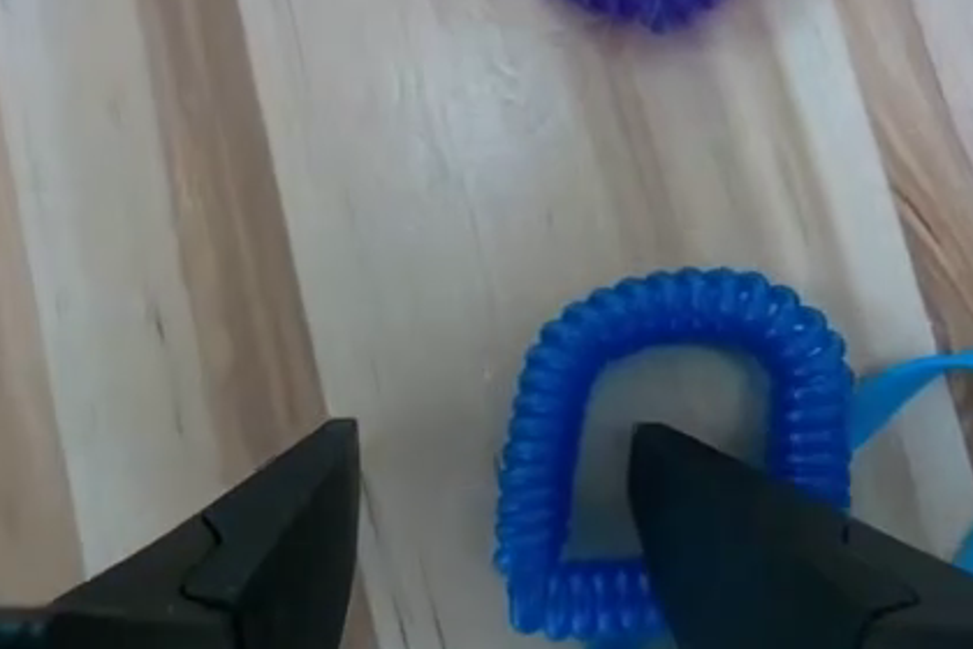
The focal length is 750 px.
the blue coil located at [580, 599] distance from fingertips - 2.1cm.
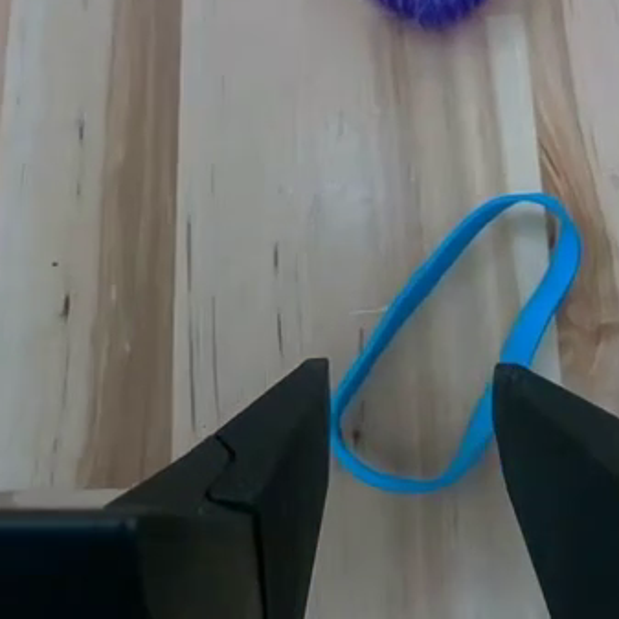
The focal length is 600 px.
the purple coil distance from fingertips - 9.7cm.
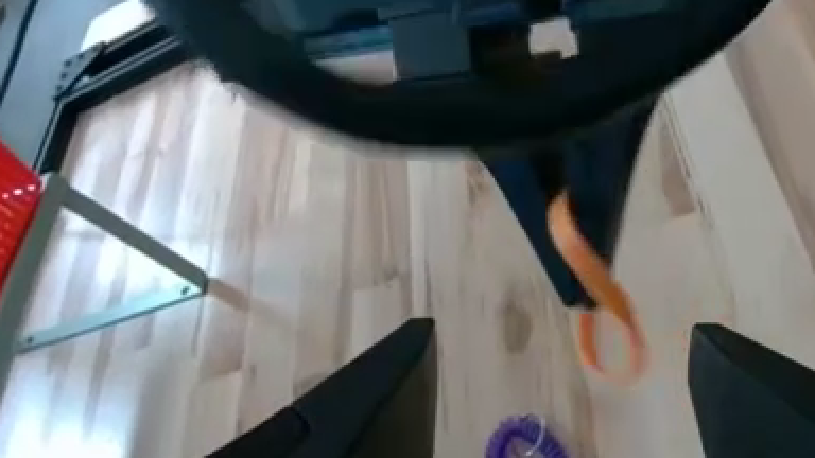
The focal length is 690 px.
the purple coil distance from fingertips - 25.0cm.
